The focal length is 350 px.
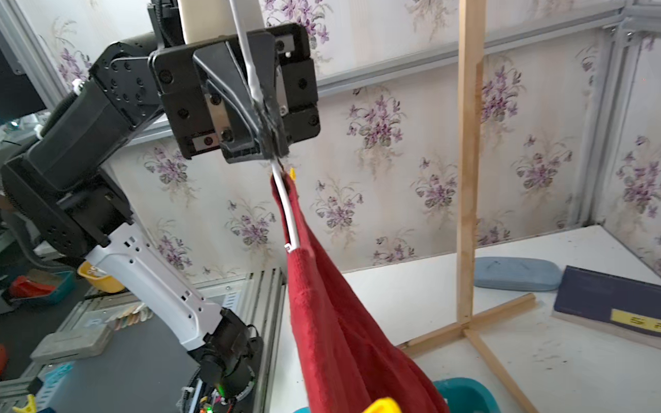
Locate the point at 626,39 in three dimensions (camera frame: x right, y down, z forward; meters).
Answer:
(0.507, -0.264, 0.631)

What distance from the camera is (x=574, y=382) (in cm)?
49.9

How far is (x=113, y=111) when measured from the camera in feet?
1.121

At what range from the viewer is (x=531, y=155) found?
0.762 m

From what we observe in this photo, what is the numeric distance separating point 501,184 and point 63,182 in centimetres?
79.3

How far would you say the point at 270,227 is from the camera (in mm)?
828

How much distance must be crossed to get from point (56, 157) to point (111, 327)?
55.7 centimetres

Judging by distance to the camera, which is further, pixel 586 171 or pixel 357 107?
pixel 586 171

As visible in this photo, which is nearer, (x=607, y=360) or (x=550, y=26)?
(x=607, y=360)

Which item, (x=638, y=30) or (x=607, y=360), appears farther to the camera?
(x=638, y=30)

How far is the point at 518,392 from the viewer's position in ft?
1.625

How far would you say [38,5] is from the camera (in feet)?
2.005

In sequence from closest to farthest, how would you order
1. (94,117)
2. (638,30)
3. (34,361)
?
(94,117) < (638,30) < (34,361)

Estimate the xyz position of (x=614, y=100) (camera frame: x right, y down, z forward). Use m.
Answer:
(0.536, -0.184, 0.686)

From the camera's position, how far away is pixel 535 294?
0.623 m

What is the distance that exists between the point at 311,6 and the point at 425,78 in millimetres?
242

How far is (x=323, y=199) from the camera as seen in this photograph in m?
0.798

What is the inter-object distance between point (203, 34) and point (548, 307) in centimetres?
66.6

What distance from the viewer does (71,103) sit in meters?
0.365

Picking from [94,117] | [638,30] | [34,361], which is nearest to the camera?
[94,117]

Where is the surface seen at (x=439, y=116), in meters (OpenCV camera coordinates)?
(0.219, -0.166, 0.722)

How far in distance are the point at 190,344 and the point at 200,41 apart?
16.79 inches

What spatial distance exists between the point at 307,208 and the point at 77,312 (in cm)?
69.6
